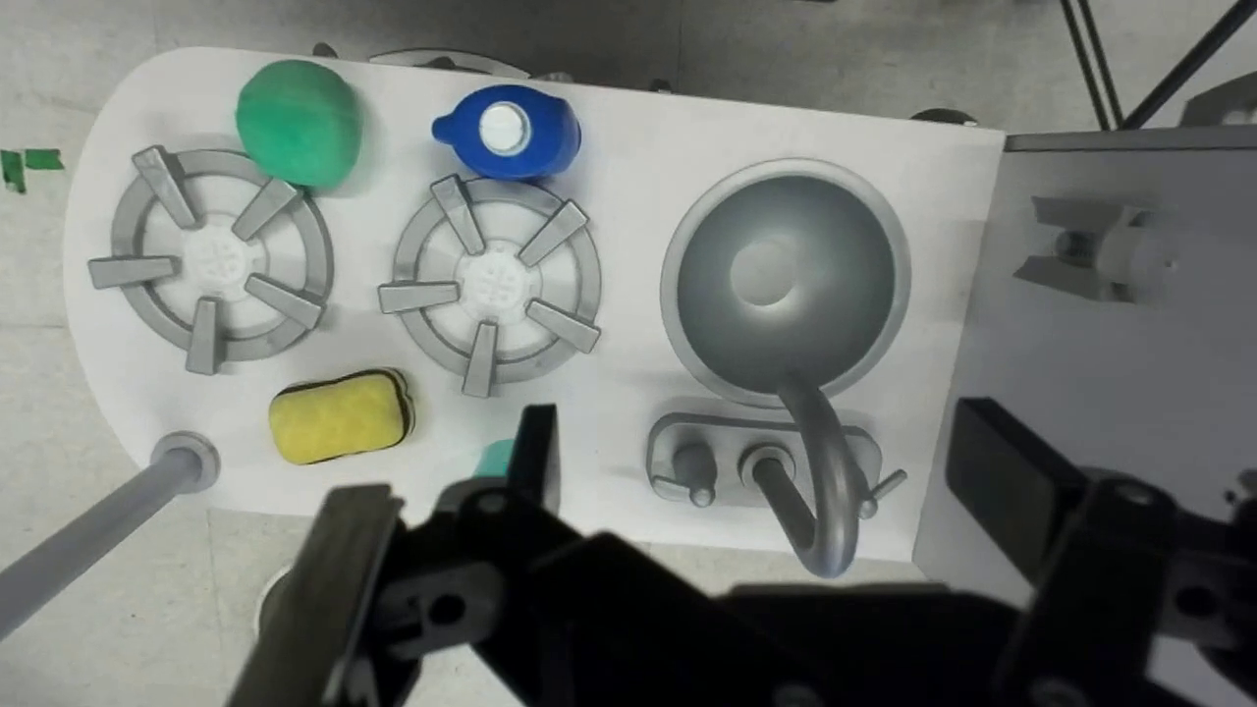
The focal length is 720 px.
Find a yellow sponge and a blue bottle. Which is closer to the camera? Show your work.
Yellow sponge: at (339, 417), depth ~ 46.3 cm
Blue bottle: at (550, 133), depth ~ 39.0 cm
Compare the depths: 39.0 < 46.3
Closer: blue bottle
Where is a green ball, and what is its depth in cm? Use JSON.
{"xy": [299, 124], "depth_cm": 41.4}
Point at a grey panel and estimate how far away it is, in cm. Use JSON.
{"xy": [1069, 363], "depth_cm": 37.2}
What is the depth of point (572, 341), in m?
0.459
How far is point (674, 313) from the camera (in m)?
0.462
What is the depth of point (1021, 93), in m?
0.967
